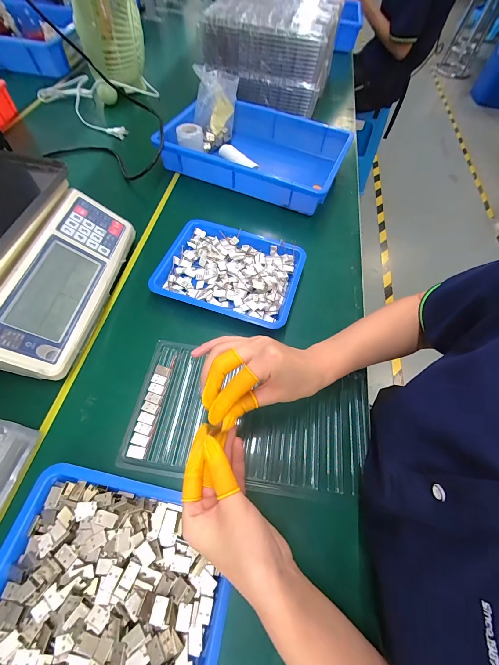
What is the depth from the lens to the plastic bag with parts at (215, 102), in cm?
60.4
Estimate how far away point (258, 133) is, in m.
0.568
